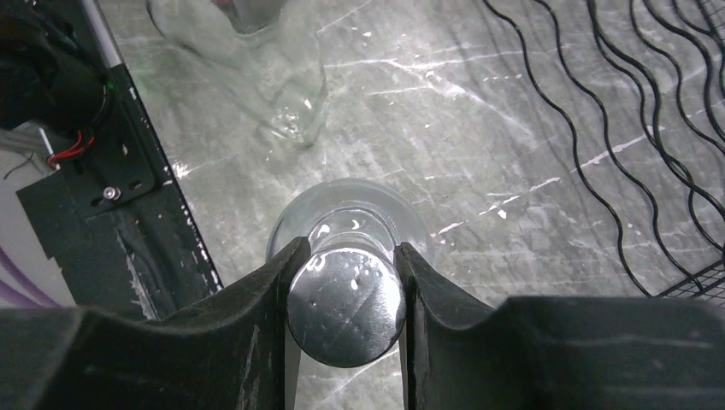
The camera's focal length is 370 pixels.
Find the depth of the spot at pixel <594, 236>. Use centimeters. The camera is 34.1 centimeters from the spot at pixel <594, 236>.
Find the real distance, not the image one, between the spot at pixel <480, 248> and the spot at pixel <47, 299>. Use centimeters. My estimate is 38.0 centimeters.
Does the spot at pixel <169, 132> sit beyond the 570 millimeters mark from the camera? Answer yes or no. No.
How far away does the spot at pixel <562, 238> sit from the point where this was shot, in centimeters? It's roughly 34.0 centimeters from the lens.
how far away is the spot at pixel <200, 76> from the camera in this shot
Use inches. Roughly 13.1 inches from the viewpoint.
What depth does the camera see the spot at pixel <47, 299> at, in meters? Estimated at 0.316 meters.
